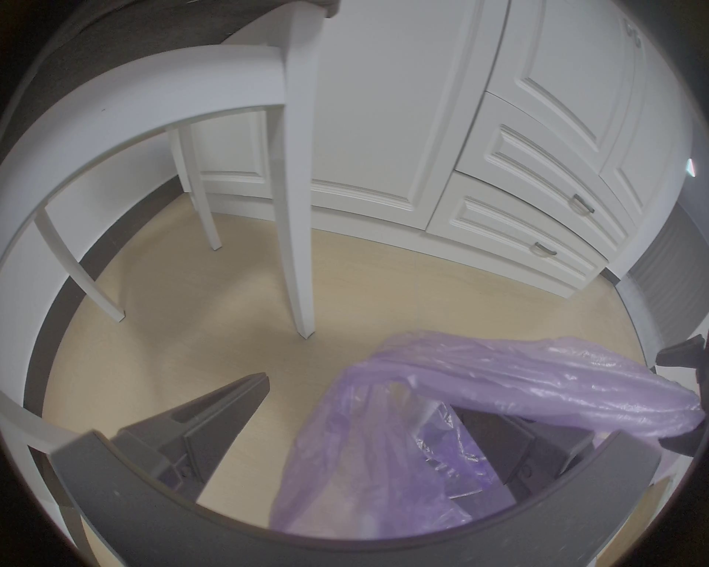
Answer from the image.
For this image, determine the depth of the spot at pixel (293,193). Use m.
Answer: 0.138 metres
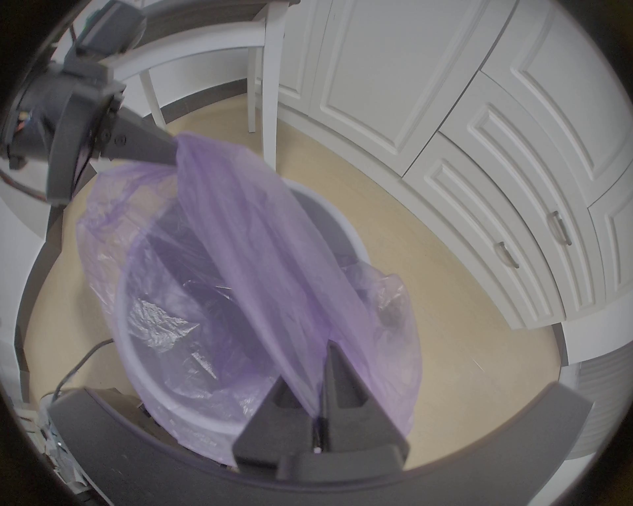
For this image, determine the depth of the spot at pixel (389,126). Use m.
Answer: 0.379 metres
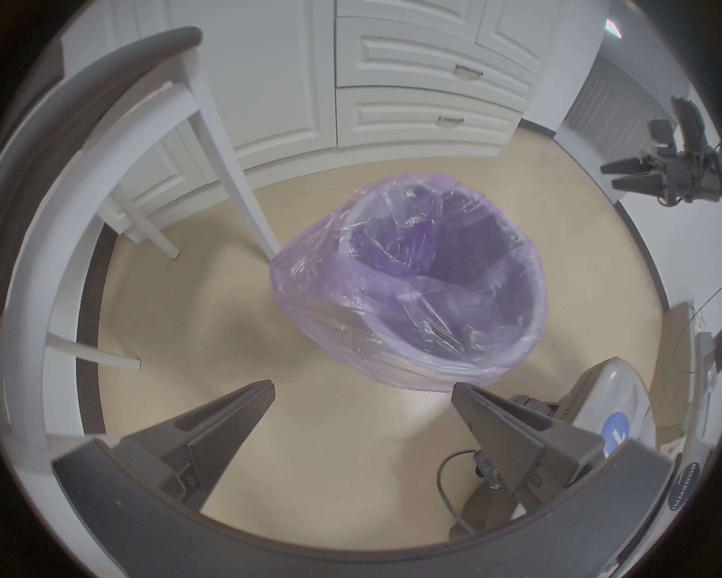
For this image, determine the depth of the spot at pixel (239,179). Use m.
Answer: 0.213 metres
